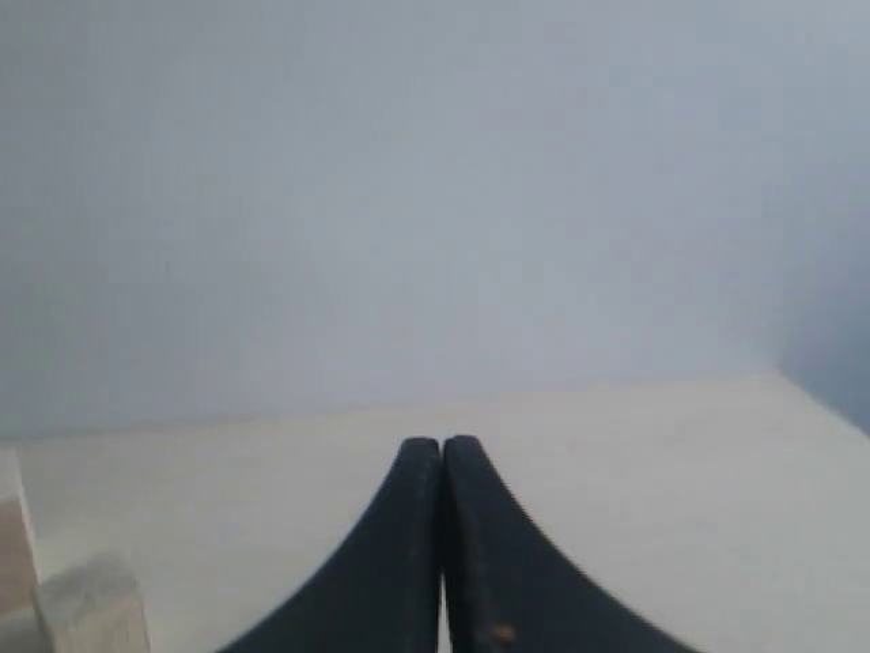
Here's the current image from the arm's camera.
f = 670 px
Tell me which way, left or right, the TCP should go for the large pale wood cube at (89, 606).
A: right
B: left
B

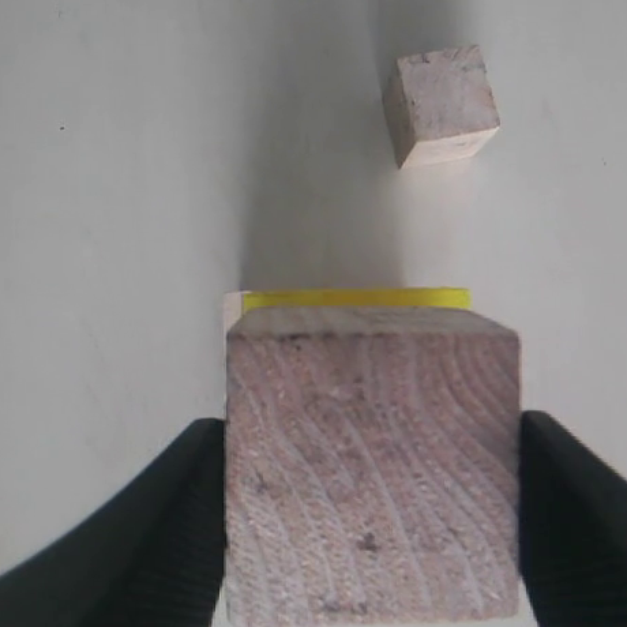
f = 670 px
Tell me which way, left or right, the TCP should go for the medium wood cube at (438, 100).
A: left
B: right
B

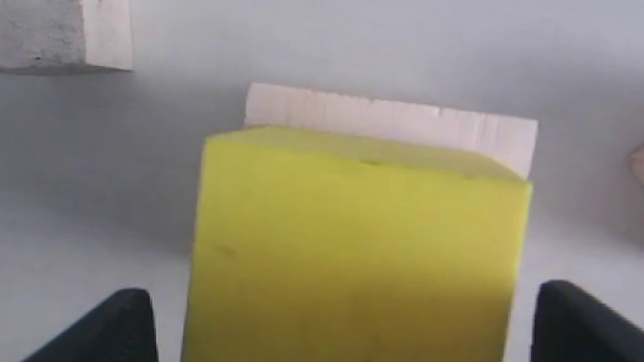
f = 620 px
Tell me which way, left or right, the TCP should go for the large pale wood cube at (52, 9).
A: right
B: left
B

